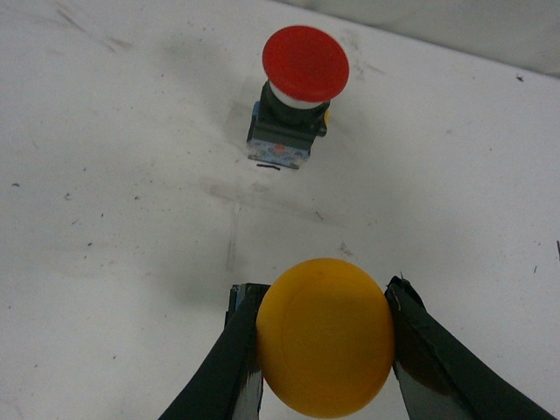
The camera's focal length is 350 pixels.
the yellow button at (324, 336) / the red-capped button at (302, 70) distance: 112mm.
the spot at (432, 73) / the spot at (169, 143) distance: 200mm.
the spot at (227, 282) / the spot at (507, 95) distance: 257mm.
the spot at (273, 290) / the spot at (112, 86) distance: 184mm.
